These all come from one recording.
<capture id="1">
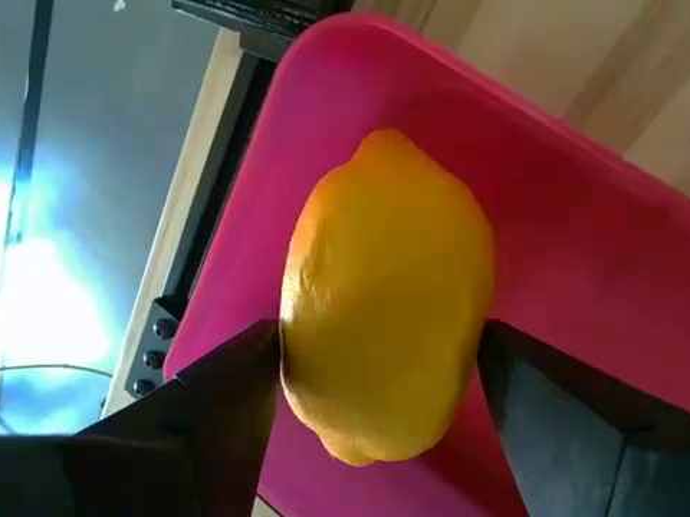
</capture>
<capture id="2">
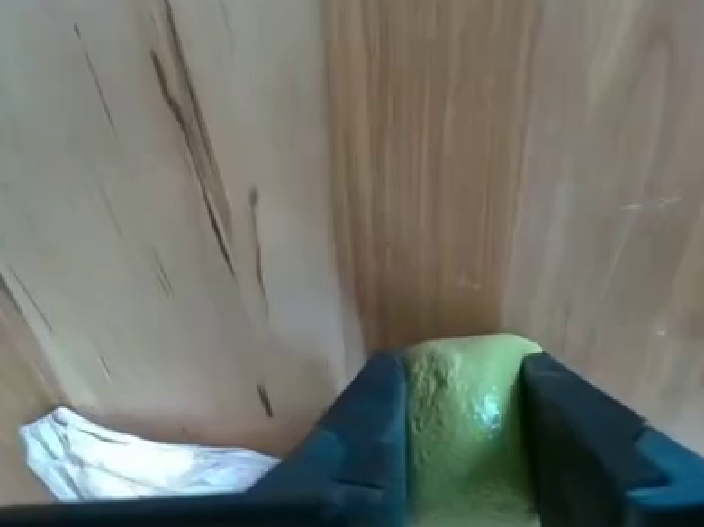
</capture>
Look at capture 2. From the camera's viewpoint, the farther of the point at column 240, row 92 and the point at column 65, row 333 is the point at column 65, row 333.
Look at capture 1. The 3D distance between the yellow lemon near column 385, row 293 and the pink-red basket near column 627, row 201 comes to 69 millimetres.
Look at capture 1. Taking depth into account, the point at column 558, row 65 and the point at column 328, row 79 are 73 millimetres apart.
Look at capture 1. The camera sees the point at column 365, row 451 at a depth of 96 millimetres.
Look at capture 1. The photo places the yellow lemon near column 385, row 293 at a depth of 89 millimetres.
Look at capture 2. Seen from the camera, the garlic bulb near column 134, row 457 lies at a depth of 136 millimetres.
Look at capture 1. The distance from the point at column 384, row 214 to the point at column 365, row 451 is 49 millimetres.
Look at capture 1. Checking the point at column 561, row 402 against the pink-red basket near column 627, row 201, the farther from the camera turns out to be the pink-red basket near column 627, row 201.
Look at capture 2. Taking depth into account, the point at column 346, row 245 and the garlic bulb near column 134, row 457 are 72 millimetres apart.
